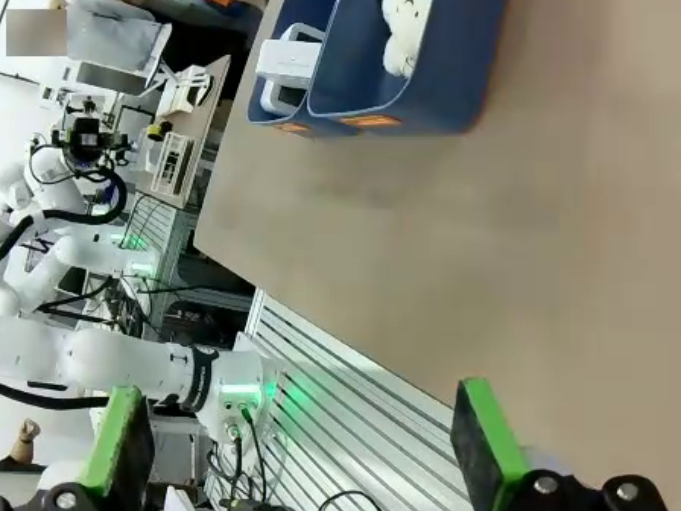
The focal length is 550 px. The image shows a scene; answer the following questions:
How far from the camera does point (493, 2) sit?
488 millimetres

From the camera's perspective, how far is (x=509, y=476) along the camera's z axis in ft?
0.323

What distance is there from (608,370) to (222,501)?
3.215 feet

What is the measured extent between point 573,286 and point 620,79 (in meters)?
0.167

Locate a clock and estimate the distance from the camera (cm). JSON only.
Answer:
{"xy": [288, 70], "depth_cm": 69.7}

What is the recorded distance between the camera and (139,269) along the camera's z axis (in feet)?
6.685

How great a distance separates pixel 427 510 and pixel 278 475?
39.4 cm

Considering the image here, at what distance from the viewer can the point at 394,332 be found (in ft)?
1.812

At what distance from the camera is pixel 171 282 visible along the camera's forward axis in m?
2.094

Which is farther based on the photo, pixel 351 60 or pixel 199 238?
pixel 199 238

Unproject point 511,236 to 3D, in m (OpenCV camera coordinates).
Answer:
(0.144, -0.016, 0.449)

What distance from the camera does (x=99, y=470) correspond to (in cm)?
10.2

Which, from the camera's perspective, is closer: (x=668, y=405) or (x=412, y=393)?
(x=668, y=405)

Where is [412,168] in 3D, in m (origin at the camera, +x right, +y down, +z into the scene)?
(0.078, -0.094, 0.586)

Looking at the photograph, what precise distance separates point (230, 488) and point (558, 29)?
1062 mm

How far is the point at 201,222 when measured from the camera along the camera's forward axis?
1.174 m

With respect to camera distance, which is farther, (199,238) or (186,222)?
(186,222)

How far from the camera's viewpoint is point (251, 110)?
0.785m
